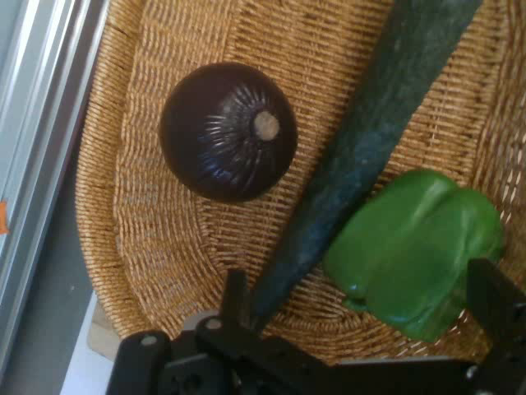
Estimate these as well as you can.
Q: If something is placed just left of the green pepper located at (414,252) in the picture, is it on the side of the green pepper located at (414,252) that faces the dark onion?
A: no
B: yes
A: B: yes
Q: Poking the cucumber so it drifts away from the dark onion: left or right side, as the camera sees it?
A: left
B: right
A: A: left
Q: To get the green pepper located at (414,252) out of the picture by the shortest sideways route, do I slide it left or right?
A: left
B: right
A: B: right
